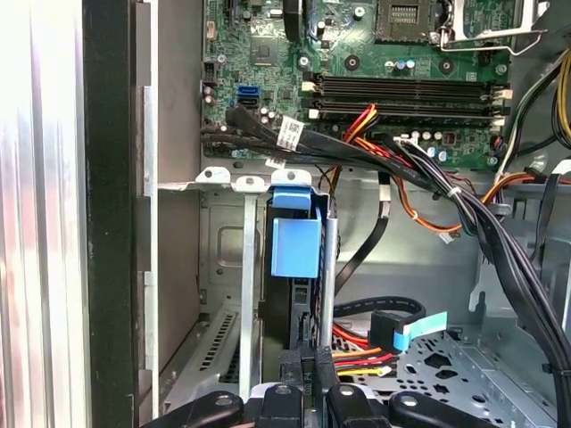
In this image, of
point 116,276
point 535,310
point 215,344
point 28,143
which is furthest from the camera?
point 28,143

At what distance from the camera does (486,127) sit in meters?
0.282

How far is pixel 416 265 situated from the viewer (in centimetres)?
31.6

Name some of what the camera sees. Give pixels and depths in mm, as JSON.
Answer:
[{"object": "disk", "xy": [293, 244], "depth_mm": 157}]

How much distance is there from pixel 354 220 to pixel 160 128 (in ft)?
0.596

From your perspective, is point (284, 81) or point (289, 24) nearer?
point (289, 24)

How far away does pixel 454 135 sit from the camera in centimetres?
28.1

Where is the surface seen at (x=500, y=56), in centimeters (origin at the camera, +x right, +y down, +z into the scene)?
(17.1, -12.7, 27.6)

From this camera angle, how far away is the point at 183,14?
0.774 ft

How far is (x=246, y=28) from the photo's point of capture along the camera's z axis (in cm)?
28.2

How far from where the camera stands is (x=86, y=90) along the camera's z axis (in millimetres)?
135

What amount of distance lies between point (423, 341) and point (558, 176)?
0.167 m

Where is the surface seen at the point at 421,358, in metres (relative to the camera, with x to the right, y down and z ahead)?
(0.108, 0.110, 0.276)

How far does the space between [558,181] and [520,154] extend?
8.6 centimetres

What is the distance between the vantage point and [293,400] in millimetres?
99

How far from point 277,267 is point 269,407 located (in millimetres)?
68

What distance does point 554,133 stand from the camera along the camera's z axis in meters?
0.265

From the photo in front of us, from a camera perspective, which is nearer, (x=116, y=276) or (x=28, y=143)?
(x=116, y=276)
